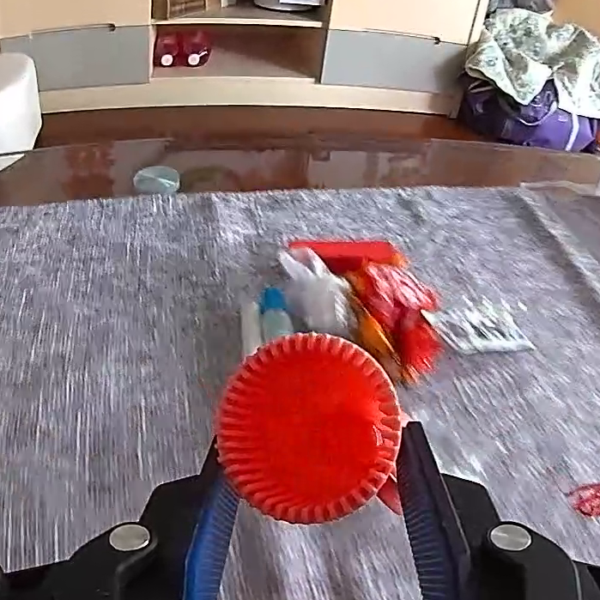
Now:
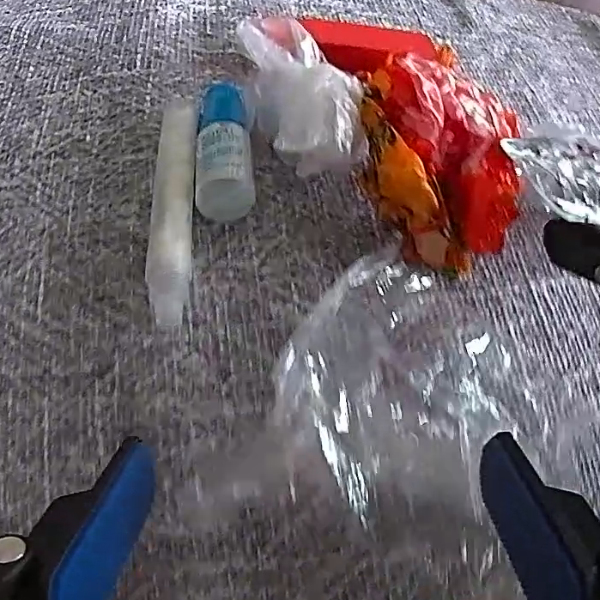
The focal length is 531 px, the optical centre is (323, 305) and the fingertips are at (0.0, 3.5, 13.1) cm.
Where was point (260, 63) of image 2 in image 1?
[292, 275]
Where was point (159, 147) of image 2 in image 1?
[241, 326]
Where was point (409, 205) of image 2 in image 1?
[377, 349]
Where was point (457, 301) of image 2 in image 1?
[409, 396]
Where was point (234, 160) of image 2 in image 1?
[285, 332]
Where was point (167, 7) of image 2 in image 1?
[226, 232]
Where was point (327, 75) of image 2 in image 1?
[330, 283]
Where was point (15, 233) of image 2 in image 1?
[165, 374]
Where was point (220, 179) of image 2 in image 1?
[278, 342]
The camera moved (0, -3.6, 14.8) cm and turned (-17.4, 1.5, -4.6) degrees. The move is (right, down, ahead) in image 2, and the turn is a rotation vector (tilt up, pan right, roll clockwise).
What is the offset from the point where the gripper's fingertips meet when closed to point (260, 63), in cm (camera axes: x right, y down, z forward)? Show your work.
Same point in image 1: (292, 275)
Lens distortion: too large to triangulate
Estimated depth ≈ 17.4 cm
Right of the camera ≈ -2.2 cm
Down from the camera ≈ -8.6 cm
Offset = (right, down, depth) - fingertips = (-2.2, -8.6, 17.4) - (0.0, 3.5, 13.1) = (-2.2, -12.1, 4.3) cm
Between the fingers? no
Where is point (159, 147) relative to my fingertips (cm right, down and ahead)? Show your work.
Same point in image 1: (241, 326)
Lens distortion: too large to triangulate
Estimated depth ≈ 17.1 cm
Right of the camera ≈ -5.7 cm
Down from the camera ≈ -5.5 cm
Offset = (right, down, depth) - fingertips = (-5.7, -5.5, 17.1) - (0.0, 3.5, 13.1) = (-5.7, -9.0, 4.0) cm
Between the fingers? no
